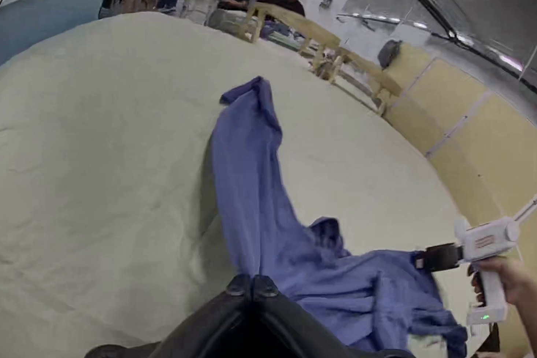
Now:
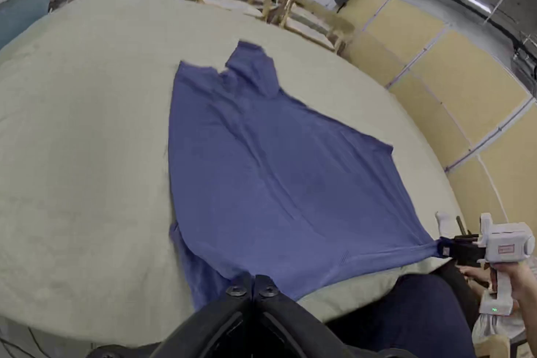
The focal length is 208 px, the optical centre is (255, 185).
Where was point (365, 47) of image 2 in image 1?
[406, 112]
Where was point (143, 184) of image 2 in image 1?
[155, 286]
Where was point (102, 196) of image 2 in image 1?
[97, 289]
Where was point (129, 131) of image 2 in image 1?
[148, 198]
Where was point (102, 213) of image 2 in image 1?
[94, 312]
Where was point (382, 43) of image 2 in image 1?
[424, 108]
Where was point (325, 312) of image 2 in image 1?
out of view
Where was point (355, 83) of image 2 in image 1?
[403, 155]
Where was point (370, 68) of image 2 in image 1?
[410, 134]
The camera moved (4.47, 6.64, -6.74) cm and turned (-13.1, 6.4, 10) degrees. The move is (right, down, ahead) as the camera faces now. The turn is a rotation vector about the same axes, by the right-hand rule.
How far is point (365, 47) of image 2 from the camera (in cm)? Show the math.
Match in image 1: (406, 112)
Lens distortion: too large to triangulate
Estimated depth ≈ 185.1 cm
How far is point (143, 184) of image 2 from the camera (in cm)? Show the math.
Match in image 1: (155, 286)
Lens distortion: too large to triangulate
Estimated depth ≈ 22.7 cm
